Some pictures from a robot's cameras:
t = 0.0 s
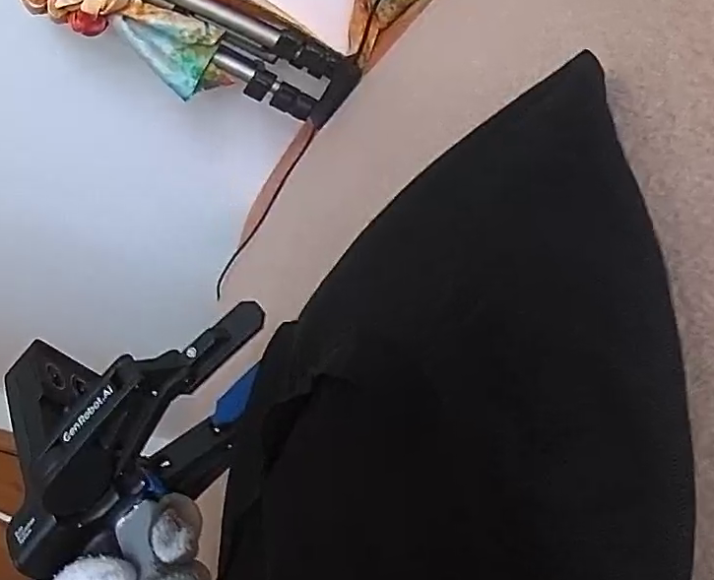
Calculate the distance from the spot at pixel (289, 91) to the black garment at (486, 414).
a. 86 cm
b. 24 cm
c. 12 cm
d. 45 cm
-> d.
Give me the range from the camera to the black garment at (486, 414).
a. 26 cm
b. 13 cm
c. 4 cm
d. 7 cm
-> b.
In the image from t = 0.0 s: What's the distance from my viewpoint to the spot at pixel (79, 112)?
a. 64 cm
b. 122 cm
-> a.
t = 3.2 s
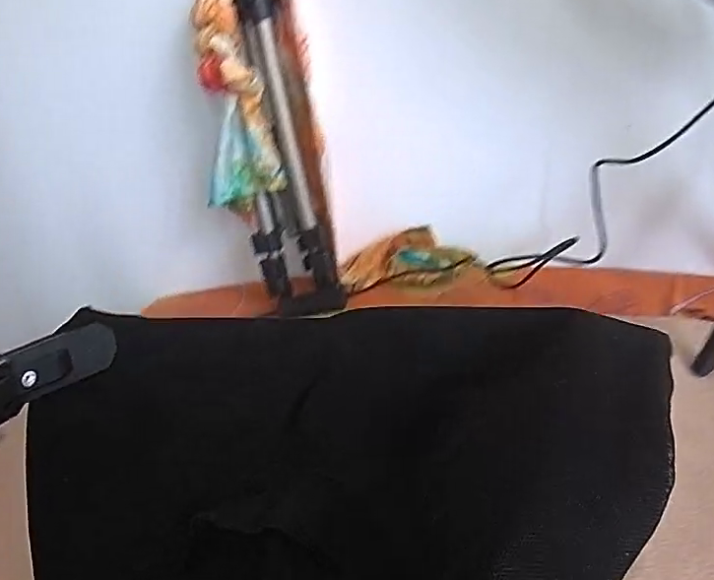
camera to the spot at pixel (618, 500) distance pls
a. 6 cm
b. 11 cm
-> b.
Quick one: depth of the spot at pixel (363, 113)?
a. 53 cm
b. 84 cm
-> a.
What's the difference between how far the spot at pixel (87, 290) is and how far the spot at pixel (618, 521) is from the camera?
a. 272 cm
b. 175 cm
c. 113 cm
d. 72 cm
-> d.
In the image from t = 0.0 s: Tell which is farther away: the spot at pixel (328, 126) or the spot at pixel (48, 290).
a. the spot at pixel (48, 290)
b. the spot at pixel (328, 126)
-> a.
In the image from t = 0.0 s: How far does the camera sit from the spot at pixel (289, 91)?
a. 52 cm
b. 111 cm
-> a.
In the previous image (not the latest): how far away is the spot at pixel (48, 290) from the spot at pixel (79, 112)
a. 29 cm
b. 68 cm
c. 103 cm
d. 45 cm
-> d.
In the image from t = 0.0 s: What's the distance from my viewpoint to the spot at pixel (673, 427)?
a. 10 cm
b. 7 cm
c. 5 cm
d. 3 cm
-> a.
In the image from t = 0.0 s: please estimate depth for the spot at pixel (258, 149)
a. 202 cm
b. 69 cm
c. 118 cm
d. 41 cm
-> b.
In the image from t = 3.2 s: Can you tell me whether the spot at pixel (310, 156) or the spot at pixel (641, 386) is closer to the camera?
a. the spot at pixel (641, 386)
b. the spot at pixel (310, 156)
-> a.
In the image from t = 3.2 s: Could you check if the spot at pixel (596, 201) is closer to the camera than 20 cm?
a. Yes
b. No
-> b.
